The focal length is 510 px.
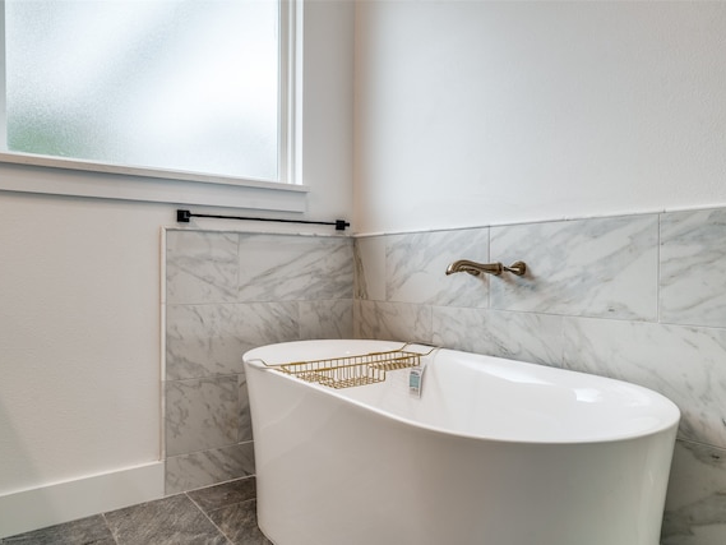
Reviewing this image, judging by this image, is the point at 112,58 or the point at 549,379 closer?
the point at 549,379

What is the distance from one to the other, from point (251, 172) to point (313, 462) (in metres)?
1.40

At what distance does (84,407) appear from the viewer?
1840 mm

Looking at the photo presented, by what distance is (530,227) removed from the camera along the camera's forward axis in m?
1.71

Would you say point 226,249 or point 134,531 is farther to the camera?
point 226,249

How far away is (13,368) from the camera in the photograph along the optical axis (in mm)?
1718

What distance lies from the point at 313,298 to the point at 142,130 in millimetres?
995

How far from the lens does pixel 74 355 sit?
1819 millimetres

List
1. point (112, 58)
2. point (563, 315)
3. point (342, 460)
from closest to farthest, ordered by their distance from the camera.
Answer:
point (342, 460), point (563, 315), point (112, 58)

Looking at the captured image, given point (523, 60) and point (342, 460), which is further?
point (523, 60)

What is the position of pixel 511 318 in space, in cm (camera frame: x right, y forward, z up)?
(52, 177, -16)

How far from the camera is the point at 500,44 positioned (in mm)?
1822

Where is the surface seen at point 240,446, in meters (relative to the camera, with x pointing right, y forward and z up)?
(-0.51, 2.14, -0.73)

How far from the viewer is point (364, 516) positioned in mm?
1190

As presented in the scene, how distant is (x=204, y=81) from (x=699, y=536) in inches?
92.2

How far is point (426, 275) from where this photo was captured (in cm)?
212

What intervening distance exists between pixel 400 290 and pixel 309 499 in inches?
41.6

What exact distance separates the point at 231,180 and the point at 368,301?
2.73ft

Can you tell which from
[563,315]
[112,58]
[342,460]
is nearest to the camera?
[342,460]

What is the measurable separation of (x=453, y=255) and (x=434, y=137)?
51cm

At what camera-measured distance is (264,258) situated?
2.21 meters

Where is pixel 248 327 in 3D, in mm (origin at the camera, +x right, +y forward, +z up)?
(-486, 2170, -233)

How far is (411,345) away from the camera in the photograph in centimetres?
204
